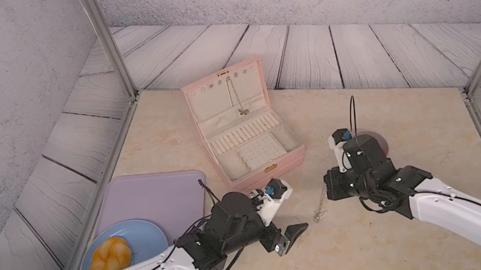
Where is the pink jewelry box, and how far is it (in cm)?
(244, 140), 101.8 cm
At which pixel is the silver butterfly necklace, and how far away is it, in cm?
(229, 81), 97.8 cm
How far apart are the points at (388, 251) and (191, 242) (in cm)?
49.8
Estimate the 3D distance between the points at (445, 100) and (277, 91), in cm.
57.6
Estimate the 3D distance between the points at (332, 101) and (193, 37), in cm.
49.8
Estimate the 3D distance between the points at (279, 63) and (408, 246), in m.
0.663
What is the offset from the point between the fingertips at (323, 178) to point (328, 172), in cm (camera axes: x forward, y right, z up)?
-10.3, -0.2, 3.1
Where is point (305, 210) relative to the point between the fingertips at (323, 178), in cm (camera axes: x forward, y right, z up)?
8.7, -3.6, -10.0
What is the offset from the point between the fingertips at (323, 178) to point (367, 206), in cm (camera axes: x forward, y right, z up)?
-12.0, 7.7, -3.6
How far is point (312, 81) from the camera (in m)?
1.245
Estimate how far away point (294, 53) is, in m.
1.155
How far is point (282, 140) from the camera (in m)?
1.049
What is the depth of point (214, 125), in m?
1.013
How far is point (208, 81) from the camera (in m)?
0.938
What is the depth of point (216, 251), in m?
0.650
